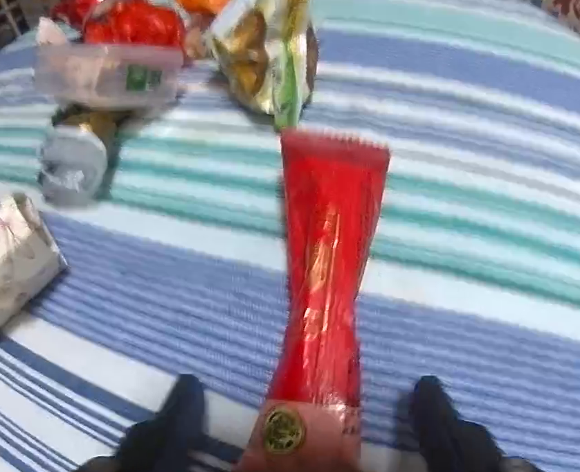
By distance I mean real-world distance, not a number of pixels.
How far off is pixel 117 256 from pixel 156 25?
16.5 centimetres

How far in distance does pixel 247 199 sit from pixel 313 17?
0.198 metres

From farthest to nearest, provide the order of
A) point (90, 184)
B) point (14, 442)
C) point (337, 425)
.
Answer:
point (90, 184), point (14, 442), point (337, 425)

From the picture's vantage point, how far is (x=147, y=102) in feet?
0.750

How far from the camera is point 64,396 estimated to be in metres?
0.148

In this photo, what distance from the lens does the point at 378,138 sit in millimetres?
211

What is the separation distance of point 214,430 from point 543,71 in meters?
0.293

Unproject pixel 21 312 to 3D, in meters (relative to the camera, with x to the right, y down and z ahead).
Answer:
(-0.130, 0.034, 0.175)

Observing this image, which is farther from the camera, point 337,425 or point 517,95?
point 517,95

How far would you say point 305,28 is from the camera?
21.1 cm

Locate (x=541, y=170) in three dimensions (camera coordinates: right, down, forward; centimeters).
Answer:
(12.6, -3.6, 18.8)

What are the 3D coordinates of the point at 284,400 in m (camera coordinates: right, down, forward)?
(-0.002, 0.048, 0.119)

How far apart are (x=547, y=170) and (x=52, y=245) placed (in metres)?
0.239

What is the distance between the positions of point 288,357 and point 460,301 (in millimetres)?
72

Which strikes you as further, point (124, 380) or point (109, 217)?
point (109, 217)

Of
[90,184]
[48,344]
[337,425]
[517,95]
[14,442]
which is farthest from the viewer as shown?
[517,95]

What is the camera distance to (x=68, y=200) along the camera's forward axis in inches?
8.28

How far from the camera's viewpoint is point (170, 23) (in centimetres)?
25.8

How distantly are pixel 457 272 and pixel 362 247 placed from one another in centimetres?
4.3

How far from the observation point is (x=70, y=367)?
0.156 m

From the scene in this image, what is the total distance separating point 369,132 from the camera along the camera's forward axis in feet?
0.704

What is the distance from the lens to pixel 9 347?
0.165 metres
